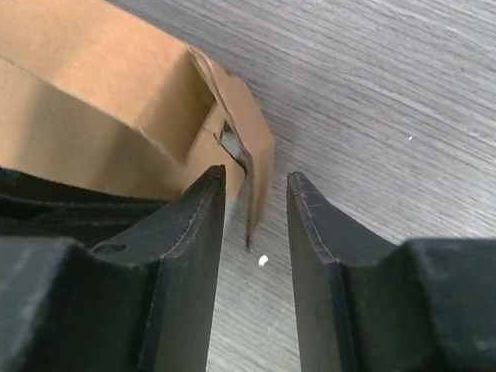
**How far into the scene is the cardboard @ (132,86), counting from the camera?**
Roughly 4.1 in

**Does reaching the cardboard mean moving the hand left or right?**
Left

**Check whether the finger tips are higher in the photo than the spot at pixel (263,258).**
Yes

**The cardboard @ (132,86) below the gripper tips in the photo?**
No

